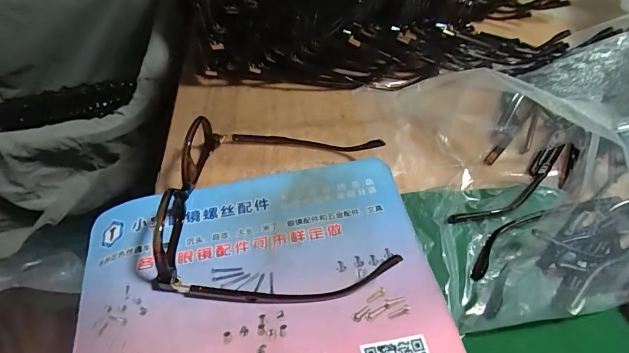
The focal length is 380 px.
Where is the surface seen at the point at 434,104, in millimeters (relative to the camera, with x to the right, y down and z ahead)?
(114, -69, 364)

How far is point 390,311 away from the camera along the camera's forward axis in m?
0.24

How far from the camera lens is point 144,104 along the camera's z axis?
1.819 ft

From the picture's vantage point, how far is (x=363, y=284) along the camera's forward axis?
0.792 feet

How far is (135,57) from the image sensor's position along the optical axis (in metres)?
0.81

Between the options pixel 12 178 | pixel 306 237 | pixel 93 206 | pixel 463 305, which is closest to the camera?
pixel 463 305

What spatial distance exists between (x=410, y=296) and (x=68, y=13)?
88.7cm

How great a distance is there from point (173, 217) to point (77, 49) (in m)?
0.75

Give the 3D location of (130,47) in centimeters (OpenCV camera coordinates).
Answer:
(-38.2, -26.9, 79.3)

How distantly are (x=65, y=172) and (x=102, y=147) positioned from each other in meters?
0.09

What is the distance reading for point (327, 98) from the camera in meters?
0.38

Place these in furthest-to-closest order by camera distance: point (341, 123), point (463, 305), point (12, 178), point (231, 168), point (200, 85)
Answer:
point (12, 178) → point (200, 85) → point (341, 123) → point (231, 168) → point (463, 305)

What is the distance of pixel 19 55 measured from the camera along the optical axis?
2.762ft

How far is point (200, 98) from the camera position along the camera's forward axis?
38.1 cm

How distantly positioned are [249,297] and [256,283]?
0.01m

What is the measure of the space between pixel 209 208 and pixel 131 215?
0.06 metres

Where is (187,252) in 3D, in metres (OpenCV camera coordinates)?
(-0.089, 0.054, 0.268)

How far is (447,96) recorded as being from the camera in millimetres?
367

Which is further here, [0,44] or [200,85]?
[0,44]

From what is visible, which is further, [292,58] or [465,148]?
[292,58]

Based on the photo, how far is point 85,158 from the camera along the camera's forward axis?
55.6 centimetres

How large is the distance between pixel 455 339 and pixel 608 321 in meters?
0.10

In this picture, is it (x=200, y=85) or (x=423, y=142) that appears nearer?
(x=423, y=142)
